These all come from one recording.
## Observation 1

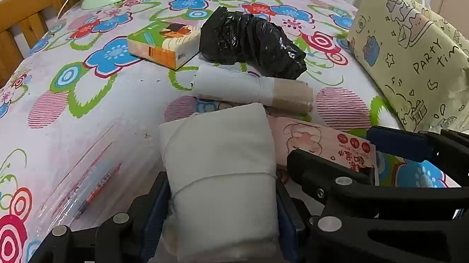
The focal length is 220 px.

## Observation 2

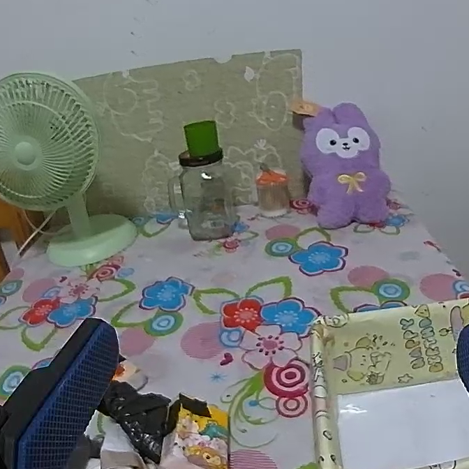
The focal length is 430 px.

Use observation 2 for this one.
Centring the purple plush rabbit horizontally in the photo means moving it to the left.
